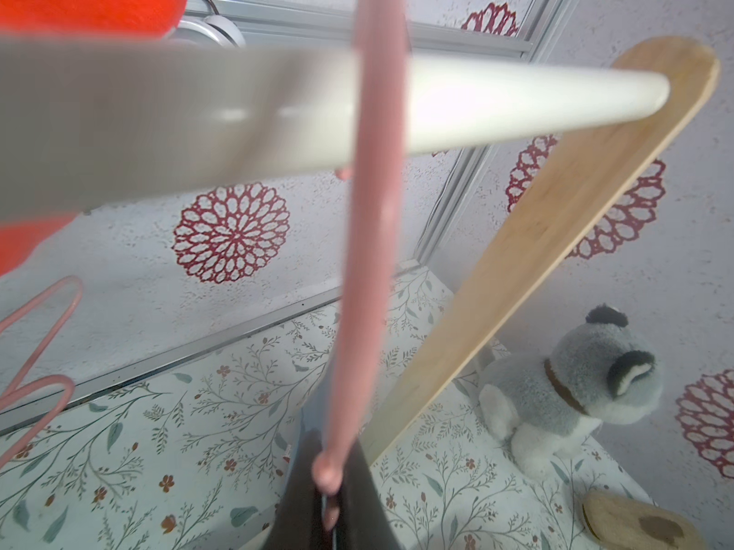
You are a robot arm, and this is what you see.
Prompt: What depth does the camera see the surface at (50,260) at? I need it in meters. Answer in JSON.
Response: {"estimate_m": 0.289}

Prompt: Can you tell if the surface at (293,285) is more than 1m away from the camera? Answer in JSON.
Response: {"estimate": false}

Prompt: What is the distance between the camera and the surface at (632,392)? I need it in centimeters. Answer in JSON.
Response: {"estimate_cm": 37.9}

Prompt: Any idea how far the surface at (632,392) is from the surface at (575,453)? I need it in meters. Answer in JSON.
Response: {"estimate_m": 0.203}

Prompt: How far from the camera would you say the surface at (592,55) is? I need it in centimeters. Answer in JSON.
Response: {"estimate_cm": 46.5}

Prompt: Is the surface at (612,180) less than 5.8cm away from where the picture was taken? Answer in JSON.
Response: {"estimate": false}

